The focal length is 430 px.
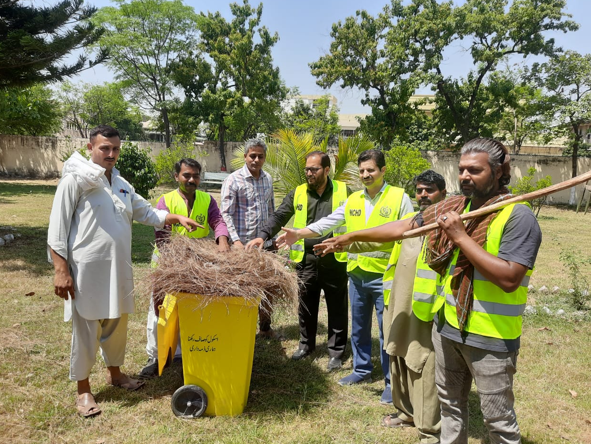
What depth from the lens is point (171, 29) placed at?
74.0 ft

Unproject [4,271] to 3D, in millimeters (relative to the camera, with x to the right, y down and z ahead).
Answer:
(-4328, 739, 6394)

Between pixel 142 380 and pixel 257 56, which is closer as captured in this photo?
pixel 142 380

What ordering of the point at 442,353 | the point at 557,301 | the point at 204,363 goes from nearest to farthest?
the point at 442,353 < the point at 204,363 < the point at 557,301

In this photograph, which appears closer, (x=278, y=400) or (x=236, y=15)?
(x=278, y=400)

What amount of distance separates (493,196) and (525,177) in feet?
45.8

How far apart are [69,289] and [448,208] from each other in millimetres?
2487

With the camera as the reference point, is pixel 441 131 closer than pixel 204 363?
No

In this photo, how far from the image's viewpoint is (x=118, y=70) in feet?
78.8

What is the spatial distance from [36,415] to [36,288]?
3.22 meters

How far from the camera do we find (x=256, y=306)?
2865 mm

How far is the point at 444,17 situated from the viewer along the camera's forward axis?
17.5 m

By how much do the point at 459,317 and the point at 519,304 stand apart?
27 centimetres

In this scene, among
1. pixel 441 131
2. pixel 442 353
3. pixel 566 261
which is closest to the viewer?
pixel 442 353

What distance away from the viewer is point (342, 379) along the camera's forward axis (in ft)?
12.0

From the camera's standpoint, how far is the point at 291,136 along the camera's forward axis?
26.5ft

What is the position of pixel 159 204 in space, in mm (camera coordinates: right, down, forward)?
(-1229, -162, 3895)

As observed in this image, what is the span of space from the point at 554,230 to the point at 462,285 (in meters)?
11.9

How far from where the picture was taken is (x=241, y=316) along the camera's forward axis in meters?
2.90

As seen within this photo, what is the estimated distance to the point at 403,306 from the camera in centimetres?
274

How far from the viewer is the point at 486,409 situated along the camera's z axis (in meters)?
2.01

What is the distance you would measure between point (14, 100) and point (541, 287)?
871 inches

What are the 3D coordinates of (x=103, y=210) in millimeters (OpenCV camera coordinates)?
(-1378, -84, 3080)
